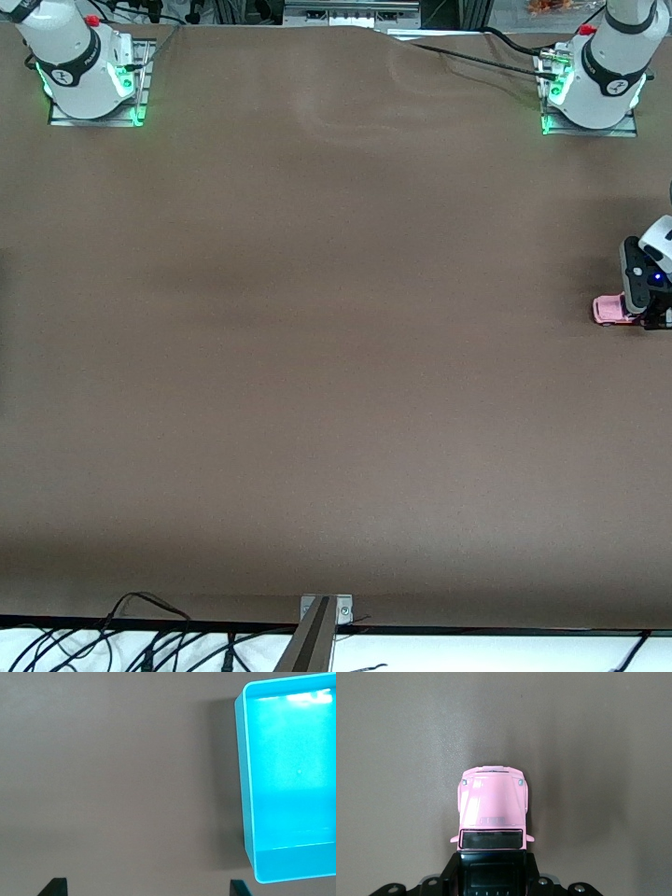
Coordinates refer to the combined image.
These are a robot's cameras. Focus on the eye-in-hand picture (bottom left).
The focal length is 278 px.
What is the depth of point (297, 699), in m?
0.500
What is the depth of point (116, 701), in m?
0.505
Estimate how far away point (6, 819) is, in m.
0.547
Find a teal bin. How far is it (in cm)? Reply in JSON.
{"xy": [247, 791], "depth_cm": 45.9}
